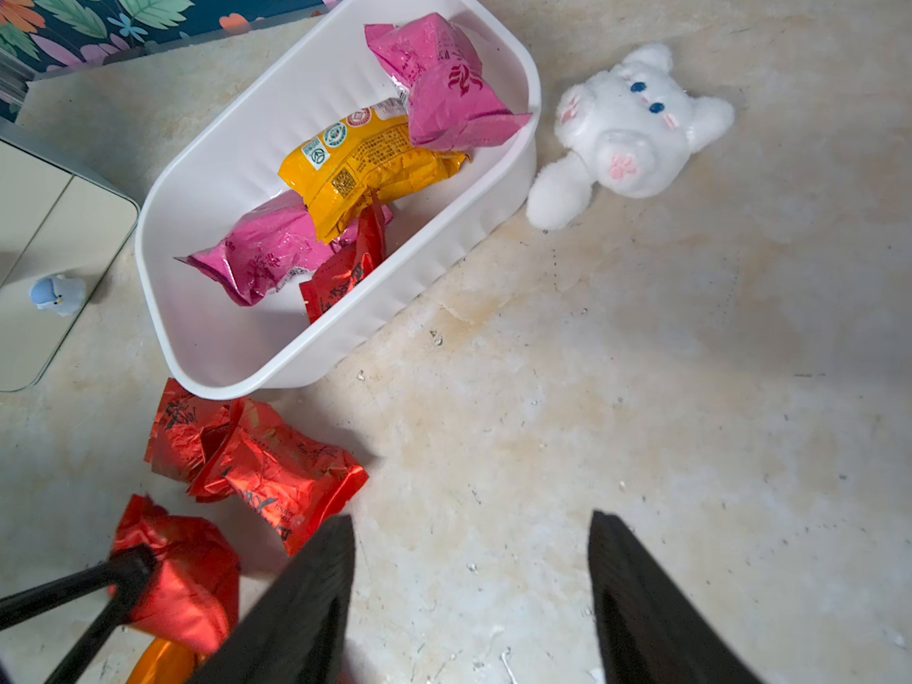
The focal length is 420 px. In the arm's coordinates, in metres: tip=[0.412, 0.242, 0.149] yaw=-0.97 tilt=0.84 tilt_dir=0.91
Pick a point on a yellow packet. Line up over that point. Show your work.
Yellow packet: pixel (361, 159)
Going straight down, the gripper lands at: (538, 493)
Offset right in the image: about -0.081 m
Offset up in the image: about 0.162 m
Image right, in the arm's axes = (cos(yaw), sin(yaw)) = (cos(-0.97), sin(-0.97)) = (0.565, -0.825)
Image up, in the arm's axes = (-sin(yaw), cos(yaw)) = (0.825, 0.565)
Move = offset right * image right + offset up * image up = -0.081 * (0.565, -0.825) + 0.162 * (0.825, 0.565) = (0.088, 0.158) m
New position = tip + move = (0.412, 0.242) + (0.088, 0.158) = (0.500, 0.400) m
Length of the move = sqrt(0.088^2 + 0.158^2) = 0.181 m
Lined up already (within 0.02 m)? 0.181 >= 0.02, so no
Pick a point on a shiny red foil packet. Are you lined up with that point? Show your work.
Shiny red foil packet: pixel (185, 610)
Going straight down, the gripper lands at: (538, 493)
Offset right in the image: about -0.162 m
Offset up in the image: about -0.050 m
Image right, in the arm's axes = (cos(yaw), sin(yaw)) = (cos(-0.97), sin(-0.97)) = (0.565, -0.825)
Image up, in the arm's axes = (-sin(yaw), cos(yaw)) = (0.825, 0.565)
Move = offset right * image right + offset up * image up = -0.162 * (0.565, -0.825) + (-0.050) * (0.825, 0.565) = (-0.133, 0.105) m
New position = tip + move = (0.412, 0.242) + (-0.133, 0.105) = (0.279, 0.347) m
Length of the move = sqrt((-0.133)^2 + 0.105^2) = 0.169 m
Lined up (within 0.02 m)? 0.169 >= 0.02, so no
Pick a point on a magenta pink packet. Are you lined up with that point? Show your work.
Magenta pink packet: pixel (269, 248)
Going straight down, the gripper lands at: (538, 493)
Offset right in the image: about -0.154 m
Offset up in the image: about 0.130 m
Image right, in the arm's axes = (cos(yaw), sin(yaw)) = (cos(-0.97), sin(-0.97)) = (0.565, -0.825)
Image up, in the arm's axes = (-sin(yaw), cos(yaw)) = (0.825, 0.565)
Move = offset right * image right + offset up * image up = -0.154 * (0.565, -0.825) + 0.130 * (0.825, 0.565) = (0.020, 0.201) m
New position = tip + move = (0.412, 0.242) + (0.020, 0.201) = (0.432, 0.443) m
Length of the move = sqrt(0.020^2 + 0.201^2) = 0.202 m
Lined up (within 0.02 m)? 0.202 >= 0.02, so no
